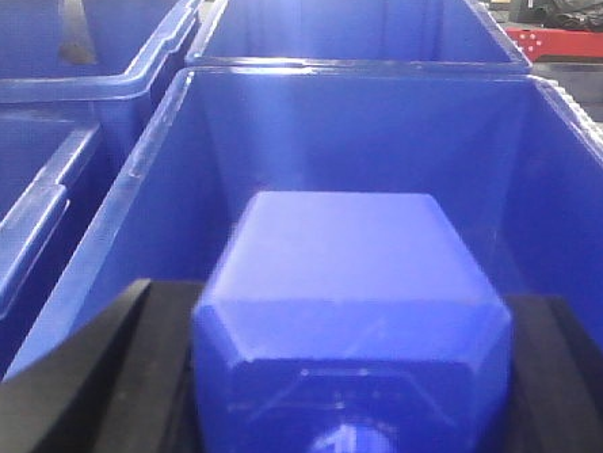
extra camera distance the spot at 583,289 compared to the blue block at 346,288	40.8 centimetres
distance between the spot at 382,360 and the spot at 289,118	57.5 centimetres
further back: the spot at 581,183 or the spot at 576,37	The spot at 576,37
the spot at 52,114 depth	53.1 centimetres
the spot at 382,360 depth (from camera)	7.9 centimetres
the spot at 289,118 range from camera	64.2 centimetres
